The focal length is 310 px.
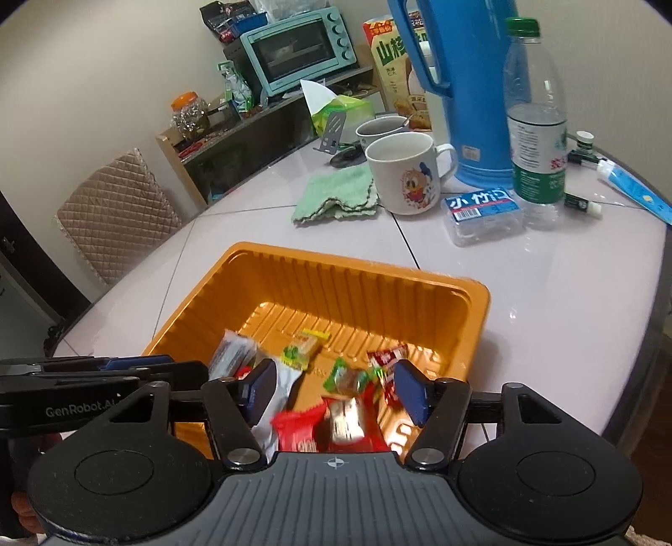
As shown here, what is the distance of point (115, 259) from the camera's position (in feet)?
3.350

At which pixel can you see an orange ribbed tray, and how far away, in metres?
(357, 263), 0.255 metres

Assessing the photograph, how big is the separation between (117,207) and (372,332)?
1.144 metres

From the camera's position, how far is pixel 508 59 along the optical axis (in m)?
0.198

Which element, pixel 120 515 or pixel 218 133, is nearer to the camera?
pixel 120 515

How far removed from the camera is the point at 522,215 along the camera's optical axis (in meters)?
0.290

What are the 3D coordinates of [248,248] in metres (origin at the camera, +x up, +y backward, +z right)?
(0.045, -0.329, -0.093)

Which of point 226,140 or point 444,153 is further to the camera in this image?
point 226,140

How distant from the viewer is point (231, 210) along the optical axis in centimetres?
57.9

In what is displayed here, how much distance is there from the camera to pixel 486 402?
81 millimetres

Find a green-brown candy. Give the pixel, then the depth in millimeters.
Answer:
(347, 378), 242 millimeters

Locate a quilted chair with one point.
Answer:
(114, 210)

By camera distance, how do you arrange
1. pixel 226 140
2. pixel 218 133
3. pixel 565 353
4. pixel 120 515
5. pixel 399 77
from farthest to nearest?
pixel 226 140, pixel 218 133, pixel 399 77, pixel 565 353, pixel 120 515

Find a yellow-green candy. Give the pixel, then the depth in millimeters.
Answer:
(305,349), 279 millimeters

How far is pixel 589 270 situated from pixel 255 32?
4.059 feet

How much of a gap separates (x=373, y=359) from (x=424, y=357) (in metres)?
0.043

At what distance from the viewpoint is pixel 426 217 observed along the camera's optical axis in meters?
0.372

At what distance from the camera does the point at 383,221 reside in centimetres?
39.3

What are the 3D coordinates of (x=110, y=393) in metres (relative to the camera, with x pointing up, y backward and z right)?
(-0.046, -0.109, -0.100)

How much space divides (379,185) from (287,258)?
157 mm

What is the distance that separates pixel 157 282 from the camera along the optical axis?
49.5 cm
